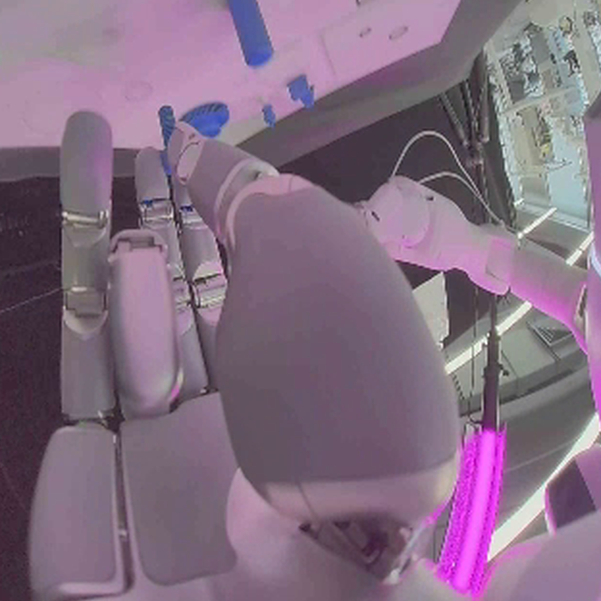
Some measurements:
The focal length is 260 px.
**Question:** What's the distance between the spot at (309, 35) and the spot at (368, 104) in inches? Just the number.
**Answer:** 14.1

**Question:** What's the distance between the spot at (93, 72) and the spot at (409, 62) in inches? Just the number.
**Answer:** 15.8

**Question:** What's the distance between the spot at (262, 37) and the spot at (47, 365) in inches? Just the number.
**Answer:** 30.4

**Question:** So how far away from us is the spot at (417, 286) in this picture in inches? Just the number.
**Answer:** 46.3

**Question:** Compute the depth of the spot at (309, 35) in camera coordinates. [inches] Just the number.
**Answer:** 6.8

**Question:** Looking at this photo, what's the depth of the spot at (93, 72) in inches? Just the number.
**Answer:** 4.0

